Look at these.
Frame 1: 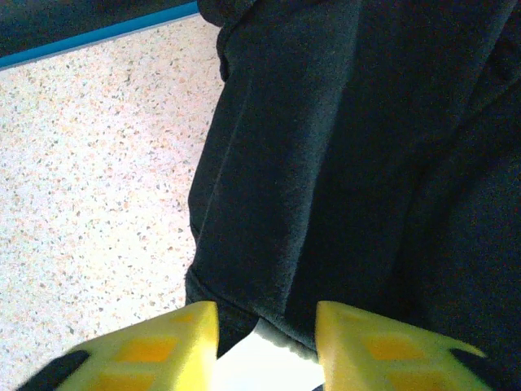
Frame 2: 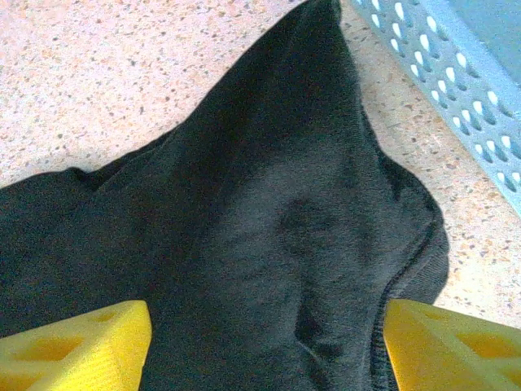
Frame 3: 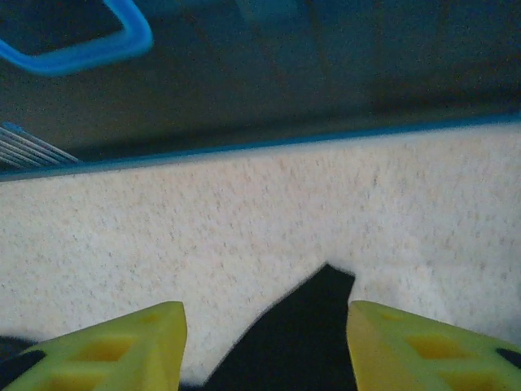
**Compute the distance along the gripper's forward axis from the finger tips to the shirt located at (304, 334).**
Something like 0.113 m.

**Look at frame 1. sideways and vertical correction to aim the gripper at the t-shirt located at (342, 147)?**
Move 0.035 m right and 0.029 m up to align with the t-shirt located at (342, 147).

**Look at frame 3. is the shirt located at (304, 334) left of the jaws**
Nope.

